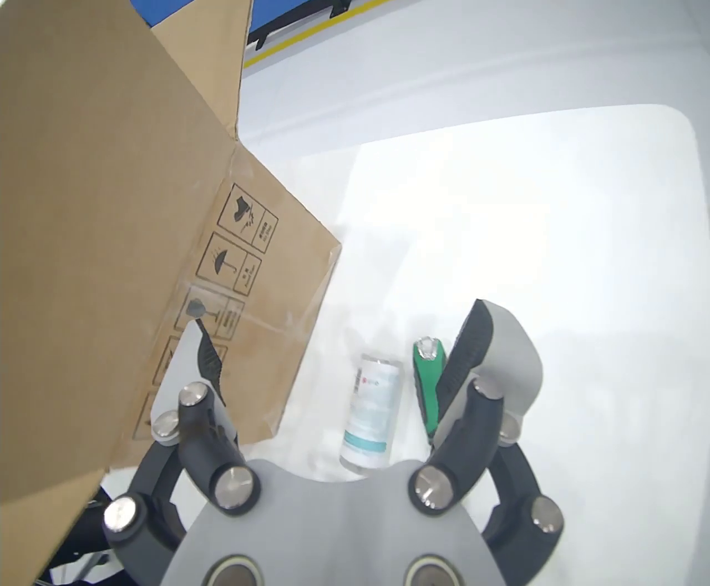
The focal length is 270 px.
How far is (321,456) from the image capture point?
0.257 metres

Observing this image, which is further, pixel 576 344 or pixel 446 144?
pixel 446 144

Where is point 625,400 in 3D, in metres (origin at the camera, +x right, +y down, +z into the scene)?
(0.198, 0.081, 0.177)

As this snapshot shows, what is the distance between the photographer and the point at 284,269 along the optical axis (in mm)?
252

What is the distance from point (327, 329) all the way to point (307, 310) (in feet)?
0.103

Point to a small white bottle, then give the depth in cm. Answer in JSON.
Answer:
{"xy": [372, 410], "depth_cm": 21.4}

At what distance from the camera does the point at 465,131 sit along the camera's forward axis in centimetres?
29.3

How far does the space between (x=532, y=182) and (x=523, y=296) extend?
113 millimetres

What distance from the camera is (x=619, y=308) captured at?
19.4cm

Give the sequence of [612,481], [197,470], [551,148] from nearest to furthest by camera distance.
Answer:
[197,470], [612,481], [551,148]

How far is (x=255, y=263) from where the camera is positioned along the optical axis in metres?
0.223

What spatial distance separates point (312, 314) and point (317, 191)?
6.85 inches

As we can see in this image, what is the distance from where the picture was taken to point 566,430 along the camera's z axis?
0.189 m

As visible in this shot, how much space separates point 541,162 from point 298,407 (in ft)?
1.148

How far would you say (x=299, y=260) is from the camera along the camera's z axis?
267 millimetres

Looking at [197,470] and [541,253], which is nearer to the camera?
[197,470]

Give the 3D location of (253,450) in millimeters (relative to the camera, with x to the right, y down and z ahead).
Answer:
(-108, 183, 296)

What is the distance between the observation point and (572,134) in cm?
24.3
